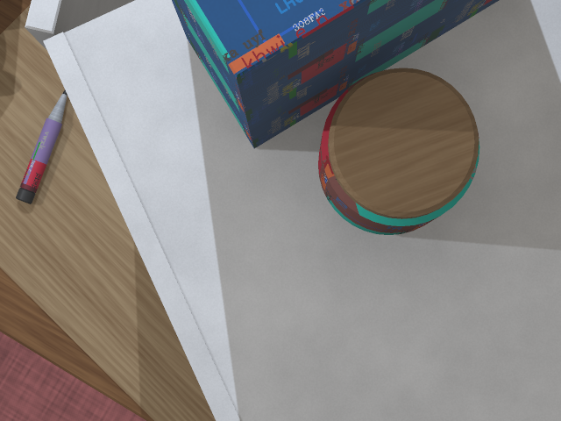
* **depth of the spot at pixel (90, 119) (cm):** 68.7
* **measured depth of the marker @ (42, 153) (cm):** 112.3
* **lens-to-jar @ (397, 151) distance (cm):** 58.3
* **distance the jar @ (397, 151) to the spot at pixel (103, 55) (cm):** 17.5
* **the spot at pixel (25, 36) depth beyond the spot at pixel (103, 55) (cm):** 45.2
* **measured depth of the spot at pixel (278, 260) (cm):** 68.3
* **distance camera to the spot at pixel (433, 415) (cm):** 67.8
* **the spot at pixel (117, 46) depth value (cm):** 69.0
